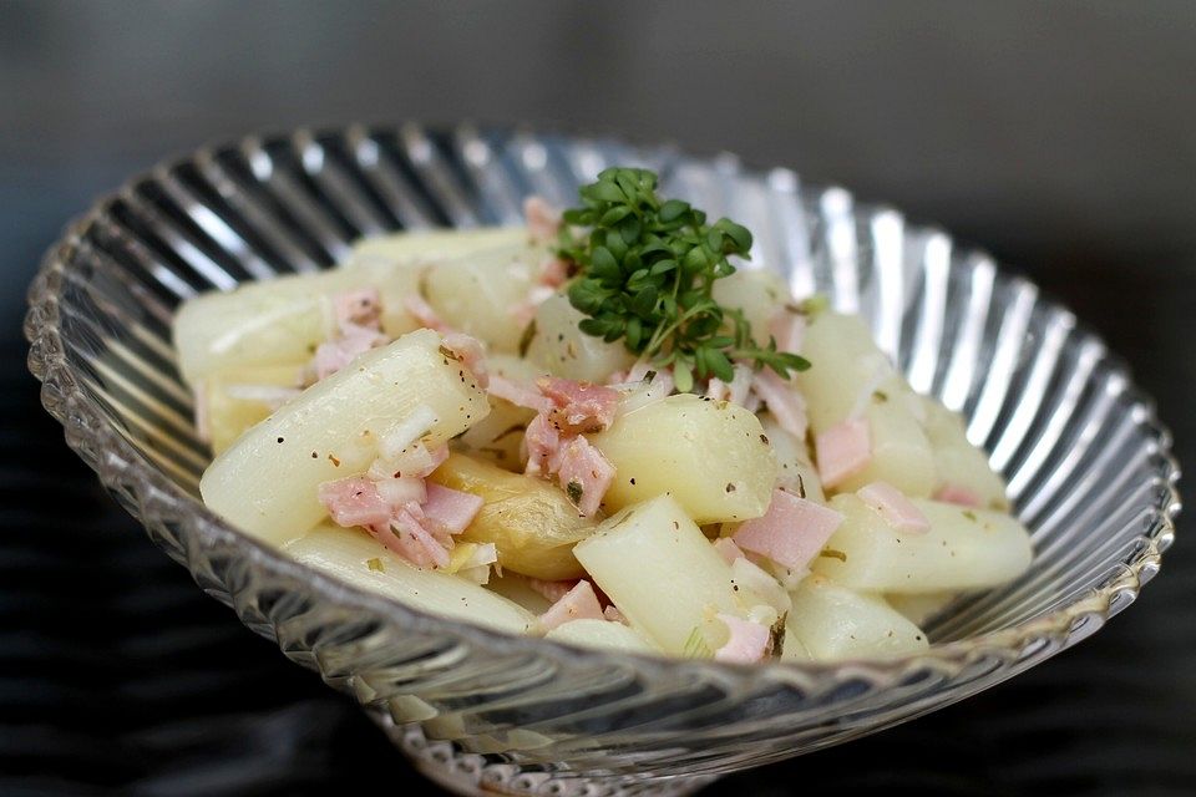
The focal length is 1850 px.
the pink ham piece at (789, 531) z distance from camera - 26 cm
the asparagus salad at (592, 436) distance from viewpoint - 26 cm
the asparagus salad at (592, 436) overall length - 12 cm
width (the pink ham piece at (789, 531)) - 1 cm
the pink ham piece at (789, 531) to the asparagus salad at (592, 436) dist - 3 cm
